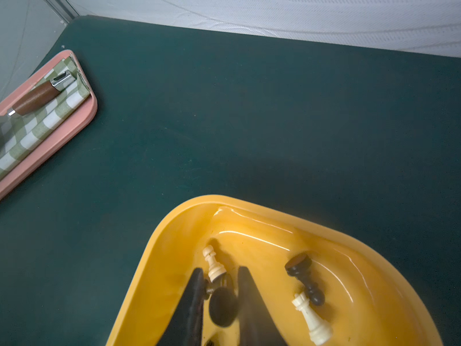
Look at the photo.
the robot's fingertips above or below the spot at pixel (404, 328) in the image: above
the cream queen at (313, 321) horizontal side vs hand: right
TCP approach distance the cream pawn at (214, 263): 58 mm
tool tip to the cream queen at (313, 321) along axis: 19 mm
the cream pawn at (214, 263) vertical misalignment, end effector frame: down 59 mm
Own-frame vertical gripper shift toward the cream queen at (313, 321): down
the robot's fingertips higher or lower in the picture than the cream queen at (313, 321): higher
